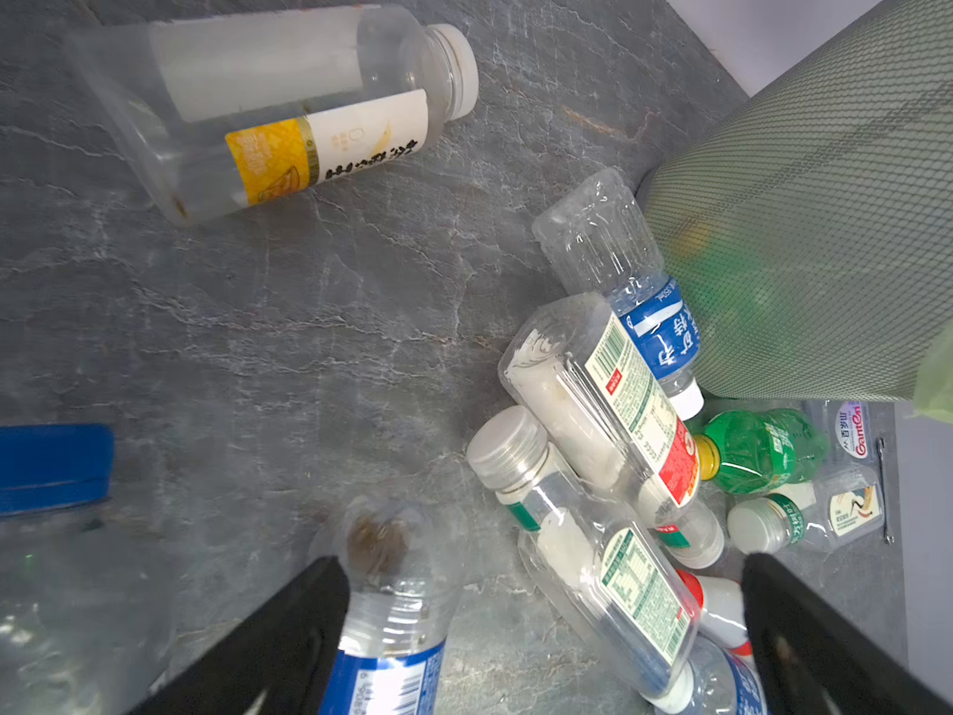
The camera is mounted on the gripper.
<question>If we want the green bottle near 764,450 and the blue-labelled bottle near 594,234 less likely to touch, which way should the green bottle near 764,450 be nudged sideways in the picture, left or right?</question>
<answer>right</answer>
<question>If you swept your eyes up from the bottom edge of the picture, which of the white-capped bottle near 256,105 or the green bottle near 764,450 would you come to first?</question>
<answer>the green bottle</answer>
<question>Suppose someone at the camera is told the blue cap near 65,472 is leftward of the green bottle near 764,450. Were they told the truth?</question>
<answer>yes</answer>
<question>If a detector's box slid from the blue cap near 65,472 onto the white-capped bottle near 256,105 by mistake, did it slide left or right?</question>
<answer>right</answer>
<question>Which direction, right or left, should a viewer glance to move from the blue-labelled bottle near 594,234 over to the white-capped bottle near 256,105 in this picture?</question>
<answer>left</answer>
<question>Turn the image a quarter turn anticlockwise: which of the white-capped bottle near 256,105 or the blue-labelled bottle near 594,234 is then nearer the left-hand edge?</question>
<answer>the white-capped bottle</answer>
